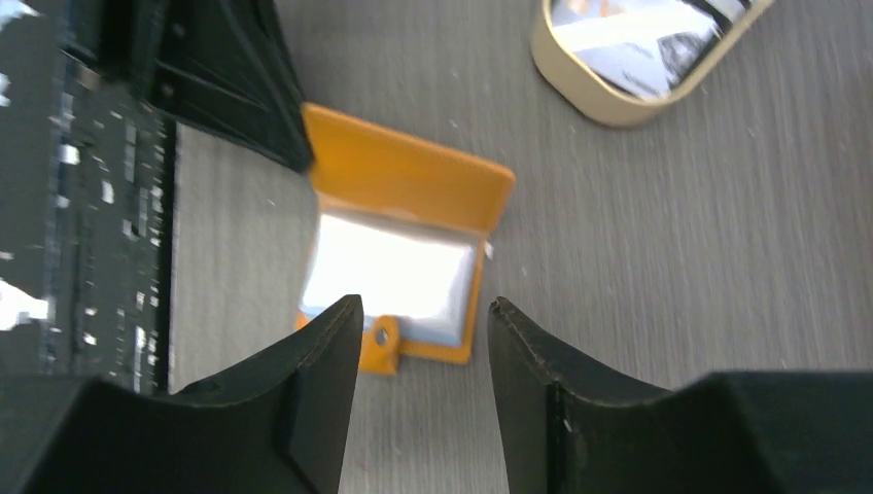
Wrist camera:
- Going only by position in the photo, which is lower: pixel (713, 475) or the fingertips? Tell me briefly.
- In the photo, pixel (713, 475) appears lower than the fingertips.
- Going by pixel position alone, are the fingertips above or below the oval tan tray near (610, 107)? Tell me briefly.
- The fingertips appear below the oval tan tray near (610, 107) in the image.
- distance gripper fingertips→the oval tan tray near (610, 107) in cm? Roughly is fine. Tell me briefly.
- The oval tan tray is 19 cm away.
